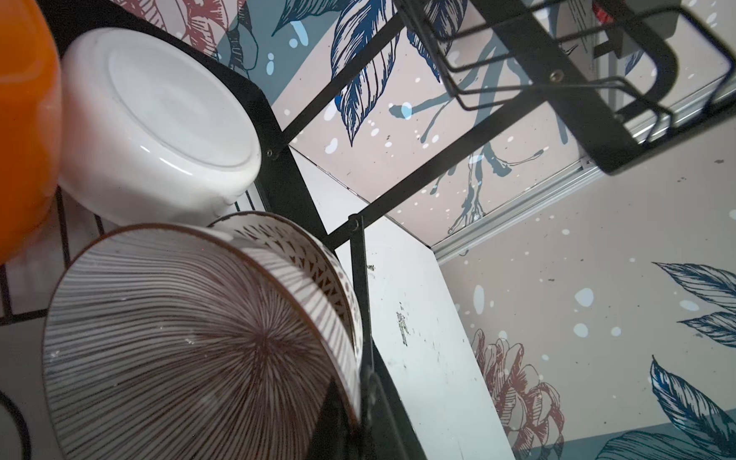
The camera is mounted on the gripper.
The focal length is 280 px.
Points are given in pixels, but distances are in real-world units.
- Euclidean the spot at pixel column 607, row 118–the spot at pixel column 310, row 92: 0.35 m
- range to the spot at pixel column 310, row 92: 0.39 m
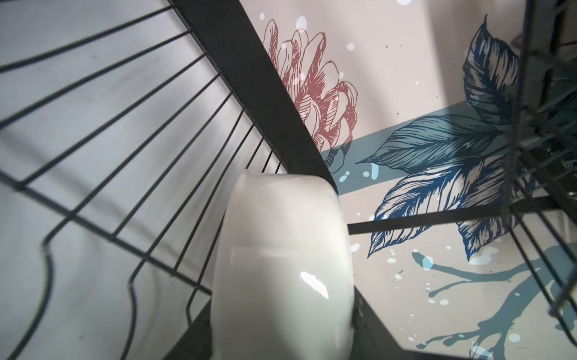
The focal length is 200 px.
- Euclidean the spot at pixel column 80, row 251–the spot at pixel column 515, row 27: 0.45 m
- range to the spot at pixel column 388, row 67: 0.30 m
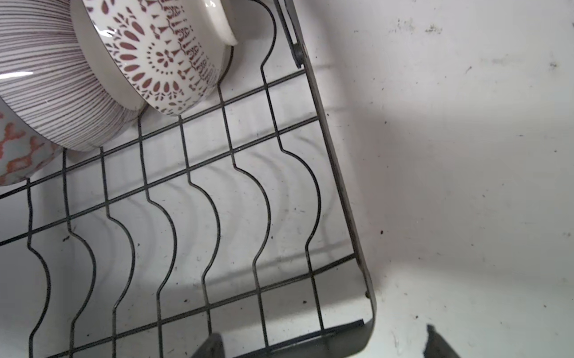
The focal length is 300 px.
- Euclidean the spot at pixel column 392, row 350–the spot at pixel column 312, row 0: 0.26 m
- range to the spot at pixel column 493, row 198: 0.18 m
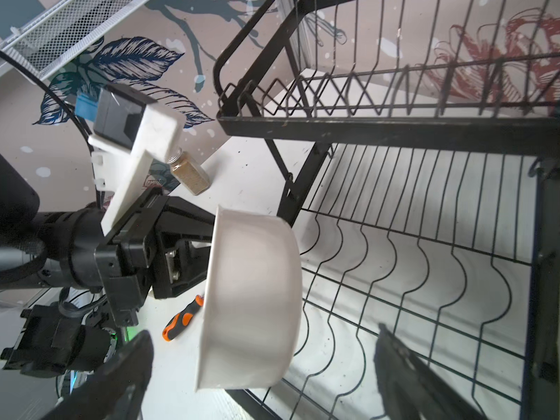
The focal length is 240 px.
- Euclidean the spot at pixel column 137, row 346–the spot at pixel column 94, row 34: 0.55 m
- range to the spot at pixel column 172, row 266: 0.18 m
